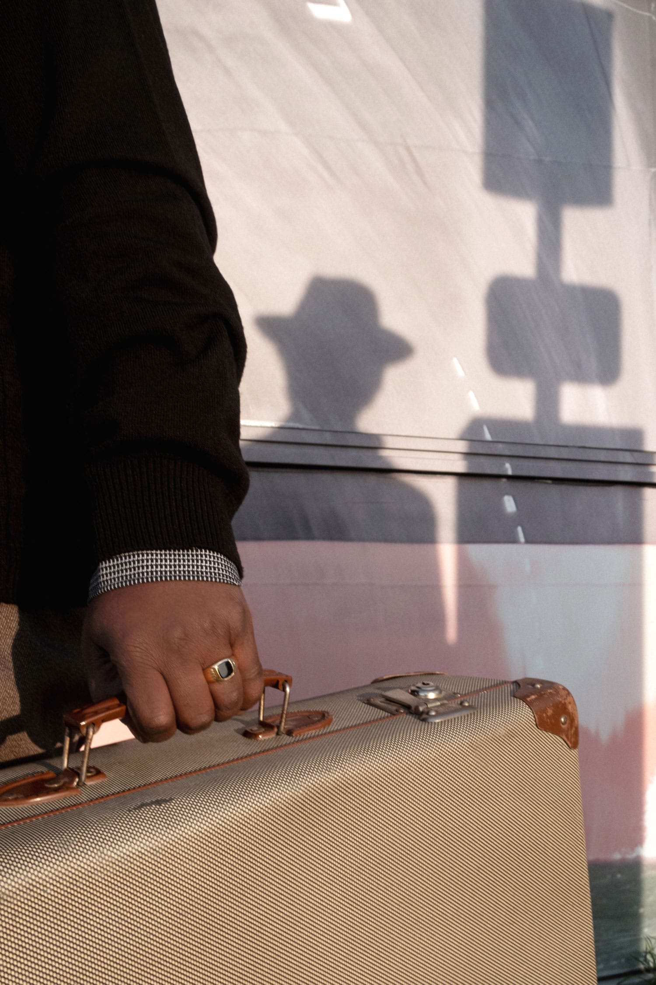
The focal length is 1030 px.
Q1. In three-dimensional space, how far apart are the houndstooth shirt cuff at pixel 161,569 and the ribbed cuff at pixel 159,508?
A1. 3.4 centimeters

